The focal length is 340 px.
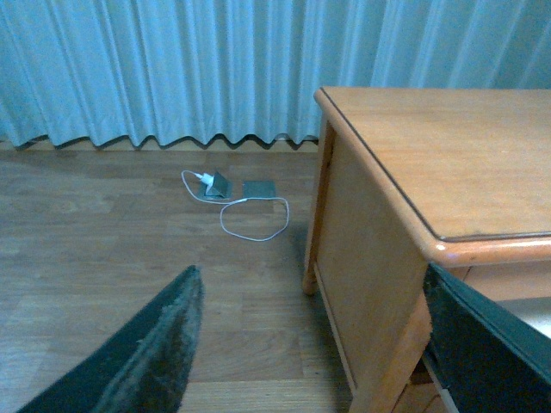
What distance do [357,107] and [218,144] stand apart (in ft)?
4.128

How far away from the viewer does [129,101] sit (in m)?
1.498

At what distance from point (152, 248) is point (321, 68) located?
3.425ft

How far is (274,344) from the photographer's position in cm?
79.5

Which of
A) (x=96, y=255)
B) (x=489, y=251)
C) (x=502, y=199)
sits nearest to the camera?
(x=489, y=251)

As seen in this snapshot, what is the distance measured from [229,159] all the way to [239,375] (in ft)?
3.435

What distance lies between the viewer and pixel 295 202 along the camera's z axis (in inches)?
51.51

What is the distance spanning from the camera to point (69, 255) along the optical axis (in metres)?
1.011

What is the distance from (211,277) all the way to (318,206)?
0.408m

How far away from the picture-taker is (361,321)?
51.1cm

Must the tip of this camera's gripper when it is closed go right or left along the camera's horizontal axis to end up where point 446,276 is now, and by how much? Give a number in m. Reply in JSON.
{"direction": "right", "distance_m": 0.038}

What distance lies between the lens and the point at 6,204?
122.4cm

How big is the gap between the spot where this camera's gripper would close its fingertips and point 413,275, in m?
0.264

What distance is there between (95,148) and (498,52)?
73.21 inches

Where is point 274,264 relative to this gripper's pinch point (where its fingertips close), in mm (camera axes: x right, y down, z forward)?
(-13, 135, 913)

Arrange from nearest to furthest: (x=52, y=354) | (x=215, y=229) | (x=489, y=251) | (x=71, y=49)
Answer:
(x=489, y=251), (x=52, y=354), (x=215, y=229), (x=71, y=49)

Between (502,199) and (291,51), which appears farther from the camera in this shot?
(291,51)

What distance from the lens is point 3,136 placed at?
1.587 m

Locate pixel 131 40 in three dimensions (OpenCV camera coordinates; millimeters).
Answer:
(-574, -684, 1356)

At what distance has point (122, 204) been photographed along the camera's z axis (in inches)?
49.07

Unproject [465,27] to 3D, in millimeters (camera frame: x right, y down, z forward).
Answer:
(783, -758, 1403)

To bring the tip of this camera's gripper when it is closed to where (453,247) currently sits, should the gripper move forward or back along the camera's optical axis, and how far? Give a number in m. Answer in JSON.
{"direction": "forward", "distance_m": 0.171}

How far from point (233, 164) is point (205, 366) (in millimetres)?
971

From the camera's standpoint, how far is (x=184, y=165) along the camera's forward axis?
1.515 meters

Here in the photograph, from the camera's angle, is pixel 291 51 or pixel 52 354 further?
pixel 291 51

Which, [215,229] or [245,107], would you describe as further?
[245,107]

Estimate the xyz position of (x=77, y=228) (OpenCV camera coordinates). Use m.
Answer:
(-0.651, 0.055, 1.119)
